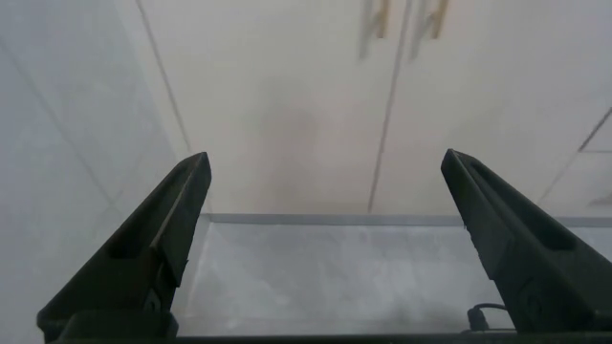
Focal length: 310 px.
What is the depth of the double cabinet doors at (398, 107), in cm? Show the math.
Physical span ≈ 81.4 cm
Edge pixels: (176, 107), (601, 107)
Span in pixels = 601 - 176 = 425 px
Distance from the camera = focal length × physical span / span in pixels = 310 × 81.4 / 425 = 59.4 cm
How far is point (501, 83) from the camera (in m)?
0.555
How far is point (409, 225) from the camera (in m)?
0.893
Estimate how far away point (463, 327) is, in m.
0.711
